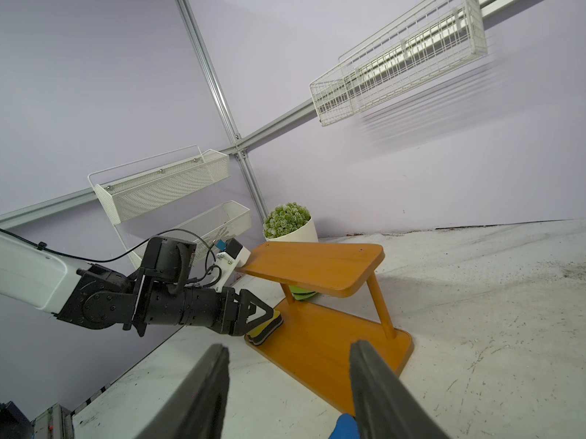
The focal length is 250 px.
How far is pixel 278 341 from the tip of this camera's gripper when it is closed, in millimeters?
389

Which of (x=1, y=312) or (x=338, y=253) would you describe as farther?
(x=1, y=312)

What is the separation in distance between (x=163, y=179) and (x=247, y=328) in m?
0.43

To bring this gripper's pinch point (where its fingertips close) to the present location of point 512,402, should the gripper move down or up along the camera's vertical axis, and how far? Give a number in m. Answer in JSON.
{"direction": "down", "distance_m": 0.122}

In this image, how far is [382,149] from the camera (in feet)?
2.02

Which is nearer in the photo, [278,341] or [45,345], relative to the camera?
[278,341]

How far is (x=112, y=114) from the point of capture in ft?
2.19

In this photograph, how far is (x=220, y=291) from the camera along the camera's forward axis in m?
0.41

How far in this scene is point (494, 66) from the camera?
44.3cm

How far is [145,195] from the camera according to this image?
604 millimetres

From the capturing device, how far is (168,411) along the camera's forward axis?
6.3 centimetres

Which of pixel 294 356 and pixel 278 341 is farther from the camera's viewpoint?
pixel 278 341

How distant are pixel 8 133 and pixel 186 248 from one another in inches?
21.28

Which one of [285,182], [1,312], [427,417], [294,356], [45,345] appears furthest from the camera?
[285,182]

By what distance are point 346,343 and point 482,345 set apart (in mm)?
173

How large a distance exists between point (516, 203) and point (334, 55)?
0.49 metres

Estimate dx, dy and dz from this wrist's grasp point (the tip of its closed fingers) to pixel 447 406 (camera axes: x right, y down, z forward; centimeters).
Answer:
(16.8, 13.9, 17.7)

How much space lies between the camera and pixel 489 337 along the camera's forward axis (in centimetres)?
32.4

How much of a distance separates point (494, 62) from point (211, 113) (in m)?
0.80

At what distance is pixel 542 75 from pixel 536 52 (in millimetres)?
36

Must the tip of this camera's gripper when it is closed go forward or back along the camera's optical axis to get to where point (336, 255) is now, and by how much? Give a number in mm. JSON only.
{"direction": "forward", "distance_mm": 253}

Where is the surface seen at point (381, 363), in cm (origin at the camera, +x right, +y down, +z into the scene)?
(2.9, 4.4, 8.3)

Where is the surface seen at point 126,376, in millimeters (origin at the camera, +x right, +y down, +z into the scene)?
(-379, 333, 556)

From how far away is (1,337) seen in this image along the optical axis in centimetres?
50.3

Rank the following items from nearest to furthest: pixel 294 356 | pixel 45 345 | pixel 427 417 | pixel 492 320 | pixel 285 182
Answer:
pixel 427 417, pixel 492 320, pixel 294 356, pixel 45 345, pixel 285 182

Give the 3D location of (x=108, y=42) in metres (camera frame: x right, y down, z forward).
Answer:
(-0.520, -0.465, 0.671)

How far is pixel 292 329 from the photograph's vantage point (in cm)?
47.0
